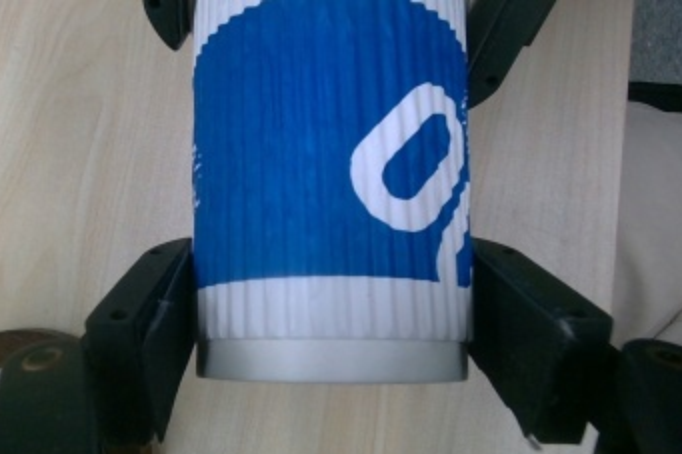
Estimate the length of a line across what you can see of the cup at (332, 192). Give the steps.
True size ≈ 4.9 cm
Endpoints: (195, 192), (469, 192)
Size in the image = 469 - 195 = 274 px
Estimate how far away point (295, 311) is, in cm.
6.6
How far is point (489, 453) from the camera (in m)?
0.170
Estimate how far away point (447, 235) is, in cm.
7.2
